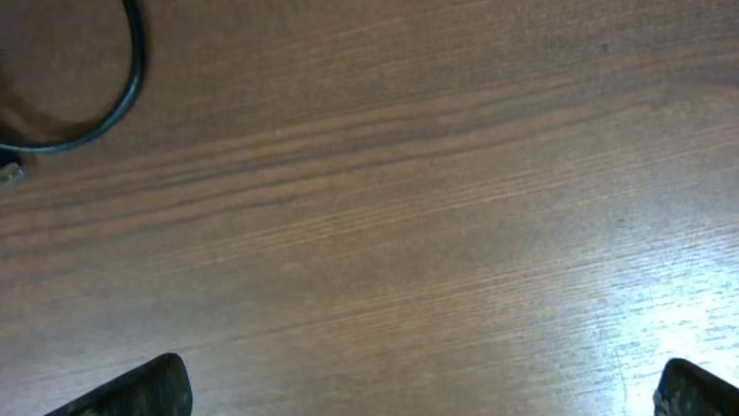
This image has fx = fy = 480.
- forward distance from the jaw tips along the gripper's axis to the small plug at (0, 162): 6 in
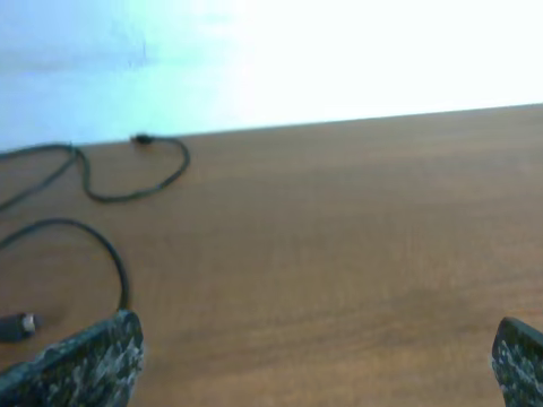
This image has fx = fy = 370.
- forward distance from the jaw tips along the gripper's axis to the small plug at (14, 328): 6 in
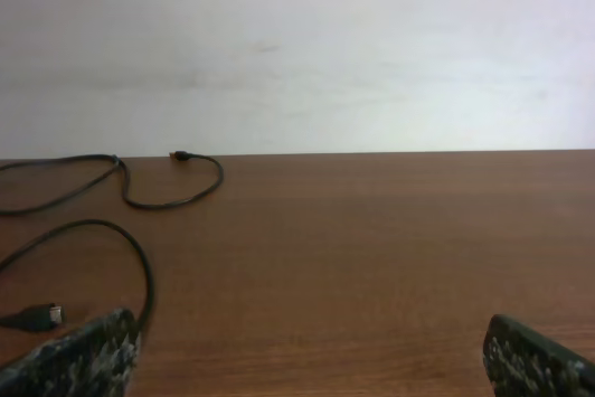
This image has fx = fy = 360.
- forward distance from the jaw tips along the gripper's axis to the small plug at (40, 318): 6 in
